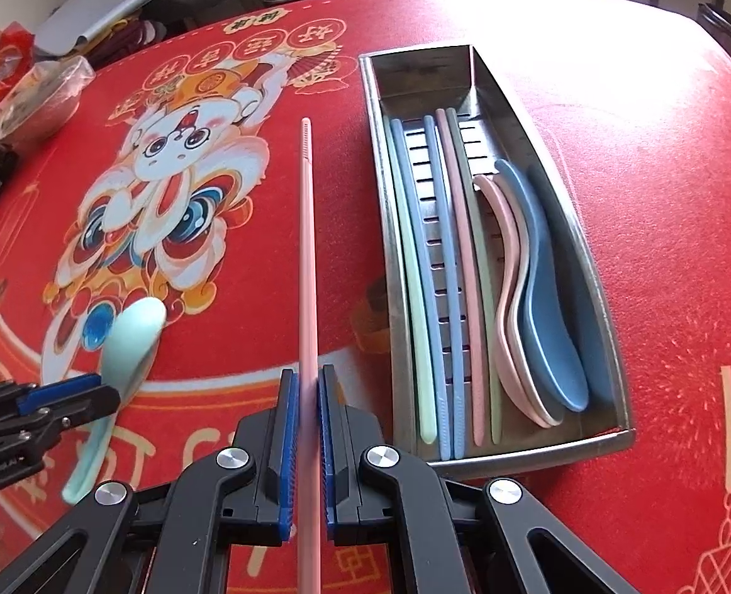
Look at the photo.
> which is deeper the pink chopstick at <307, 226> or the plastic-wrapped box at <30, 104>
the plastic-wrapped box
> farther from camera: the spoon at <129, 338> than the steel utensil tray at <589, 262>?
yep
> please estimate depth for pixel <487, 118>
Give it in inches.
10.2in
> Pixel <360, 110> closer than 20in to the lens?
yep
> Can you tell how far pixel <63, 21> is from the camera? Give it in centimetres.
56.6cm
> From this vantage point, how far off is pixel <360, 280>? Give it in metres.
0.215m
